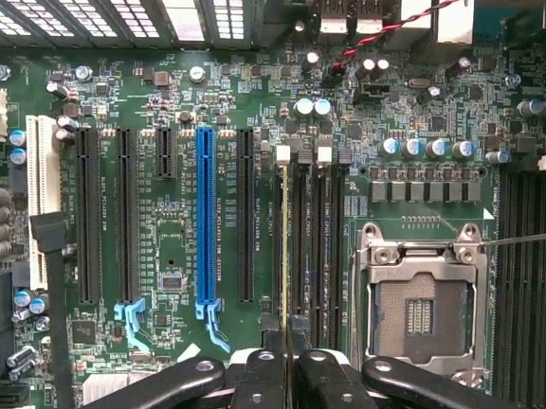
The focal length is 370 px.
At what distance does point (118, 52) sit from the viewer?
19.3 cm

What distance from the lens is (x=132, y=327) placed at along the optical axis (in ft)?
0.607

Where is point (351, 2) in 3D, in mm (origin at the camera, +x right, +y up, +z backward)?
(38, 99, -184)

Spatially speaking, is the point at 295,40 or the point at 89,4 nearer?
the point at 89,4

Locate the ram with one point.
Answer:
(284,255)

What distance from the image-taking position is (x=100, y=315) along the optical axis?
196mm

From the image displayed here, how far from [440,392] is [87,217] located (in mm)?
170

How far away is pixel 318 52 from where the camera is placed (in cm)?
19.8

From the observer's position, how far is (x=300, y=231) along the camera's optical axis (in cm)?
19.9

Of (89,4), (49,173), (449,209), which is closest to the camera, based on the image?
(89,4)

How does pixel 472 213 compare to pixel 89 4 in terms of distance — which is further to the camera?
pixel 472 213

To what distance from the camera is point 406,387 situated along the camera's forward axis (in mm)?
91

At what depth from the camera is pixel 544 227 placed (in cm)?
20.8

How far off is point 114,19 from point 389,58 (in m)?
0.137

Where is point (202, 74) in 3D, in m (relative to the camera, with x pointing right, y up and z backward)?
(-0.037, 0.068, -0.194)

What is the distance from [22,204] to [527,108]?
27.3 centimetres

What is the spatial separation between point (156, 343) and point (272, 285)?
70 mm

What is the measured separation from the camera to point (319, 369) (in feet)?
0.330
